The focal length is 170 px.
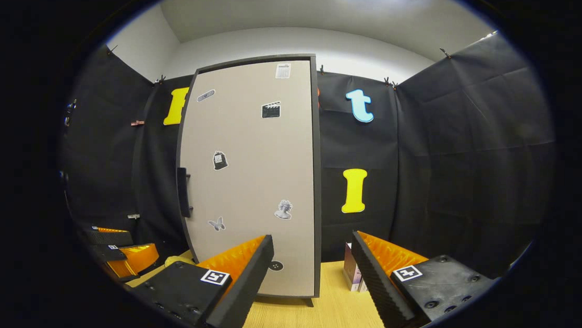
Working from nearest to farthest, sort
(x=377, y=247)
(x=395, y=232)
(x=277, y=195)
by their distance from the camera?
(x=377, y=247) → (x=277, y=195) → (x=395, y=232)

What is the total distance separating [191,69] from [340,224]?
1.785 metres

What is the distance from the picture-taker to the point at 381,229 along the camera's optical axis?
98.7 cm

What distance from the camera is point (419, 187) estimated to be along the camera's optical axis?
0.763 metres

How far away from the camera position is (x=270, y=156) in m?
0.438

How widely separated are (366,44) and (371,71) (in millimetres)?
447

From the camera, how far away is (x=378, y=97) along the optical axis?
1063 mm

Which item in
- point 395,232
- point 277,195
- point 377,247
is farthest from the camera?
point 395,232

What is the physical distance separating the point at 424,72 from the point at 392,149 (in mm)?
670

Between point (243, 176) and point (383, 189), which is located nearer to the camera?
point (243, 176)

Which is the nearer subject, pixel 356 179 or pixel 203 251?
pixel 203 251

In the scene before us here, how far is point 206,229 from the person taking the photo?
17.65 inches

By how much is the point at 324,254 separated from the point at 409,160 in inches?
36.28

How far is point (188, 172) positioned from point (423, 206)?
1.118 metres

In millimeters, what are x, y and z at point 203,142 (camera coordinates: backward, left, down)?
(-463, 270, -71)

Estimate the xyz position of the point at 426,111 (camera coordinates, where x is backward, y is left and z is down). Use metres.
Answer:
(-0.707, -0.799, -0.354)

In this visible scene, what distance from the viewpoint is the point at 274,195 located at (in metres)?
0.432

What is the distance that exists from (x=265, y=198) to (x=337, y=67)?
1.252m

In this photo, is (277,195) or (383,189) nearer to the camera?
(277,195)

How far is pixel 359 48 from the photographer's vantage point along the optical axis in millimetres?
1124

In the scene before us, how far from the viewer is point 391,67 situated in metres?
1.114

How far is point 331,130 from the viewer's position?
3.441 feet

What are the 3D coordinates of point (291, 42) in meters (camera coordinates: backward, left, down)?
(-1.085, 0.032, -1.178)
